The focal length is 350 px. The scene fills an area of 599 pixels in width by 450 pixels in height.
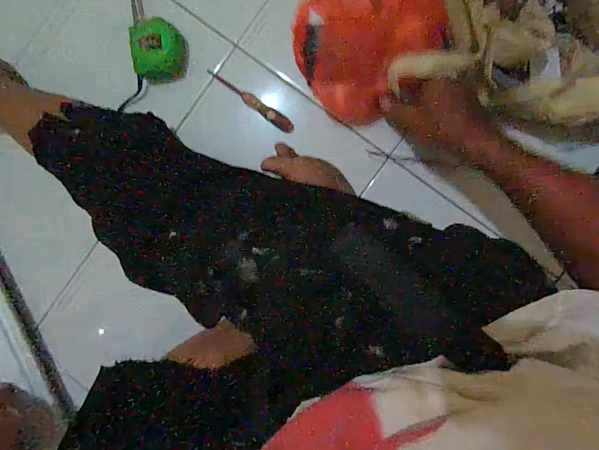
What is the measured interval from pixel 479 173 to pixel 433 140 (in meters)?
0.078

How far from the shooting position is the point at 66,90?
0.622 metres

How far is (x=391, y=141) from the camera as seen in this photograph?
0.520m

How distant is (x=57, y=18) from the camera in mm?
585

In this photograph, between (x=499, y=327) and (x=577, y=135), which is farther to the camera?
(x=577, y=135)

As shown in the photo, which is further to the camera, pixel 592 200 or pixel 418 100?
pixel 418 100

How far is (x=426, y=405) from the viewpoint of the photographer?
0.757 ft

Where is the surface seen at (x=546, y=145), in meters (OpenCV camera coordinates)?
(0.310, -0.101, 0.428)

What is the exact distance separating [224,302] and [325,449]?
0.227m

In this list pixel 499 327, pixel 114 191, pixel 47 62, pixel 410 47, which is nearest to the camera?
pixel 499 327

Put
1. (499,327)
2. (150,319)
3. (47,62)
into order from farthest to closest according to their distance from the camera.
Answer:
(150,319) > (47,62) > (499,327)

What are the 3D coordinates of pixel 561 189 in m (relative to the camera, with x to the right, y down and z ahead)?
(0.322, -0.045, 0.423)

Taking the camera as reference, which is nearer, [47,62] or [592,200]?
[592,200]

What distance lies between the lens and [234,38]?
54.7 cm

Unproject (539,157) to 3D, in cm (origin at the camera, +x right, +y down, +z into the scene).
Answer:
(30.4, -8.7, 43.3)

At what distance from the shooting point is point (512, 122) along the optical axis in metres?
0.442

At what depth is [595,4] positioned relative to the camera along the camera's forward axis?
427mm

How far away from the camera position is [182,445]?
484 mm

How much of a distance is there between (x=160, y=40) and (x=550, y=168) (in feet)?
1.904

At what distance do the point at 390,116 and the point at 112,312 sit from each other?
1.985 ft

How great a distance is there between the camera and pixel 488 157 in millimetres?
469

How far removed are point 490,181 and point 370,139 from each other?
0.581 ft

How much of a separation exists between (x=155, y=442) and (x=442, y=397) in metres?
0.409
